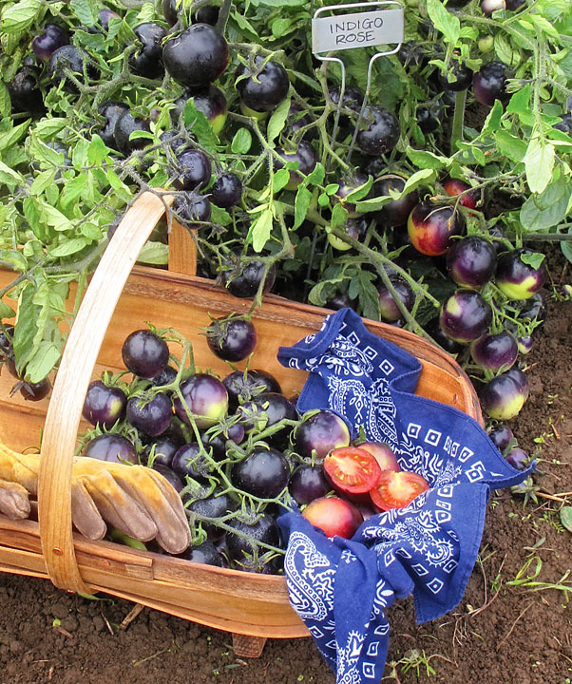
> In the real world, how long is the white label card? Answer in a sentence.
The object referred to as the white label card is roughly 7.1 cm long.
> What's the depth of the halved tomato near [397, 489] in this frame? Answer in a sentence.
The halved tomato near [397, 489] lies at roughly 78.8 cm from the camera.
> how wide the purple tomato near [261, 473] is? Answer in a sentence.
The physical width of the purple tomato near [261, 473] comes out to 4.1 cm.
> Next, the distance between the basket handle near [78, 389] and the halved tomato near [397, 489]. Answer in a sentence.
The 3D distance between the basket handle near [78, 389] and the halved tomato near [397, 489] comes to 26.7 cm.
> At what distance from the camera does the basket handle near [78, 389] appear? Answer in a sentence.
The distance from the camera to the basket handle near [78, 389] is 67.4 cm.
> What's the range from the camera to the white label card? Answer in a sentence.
The range from the camera to the white label card is 78.5 cm.
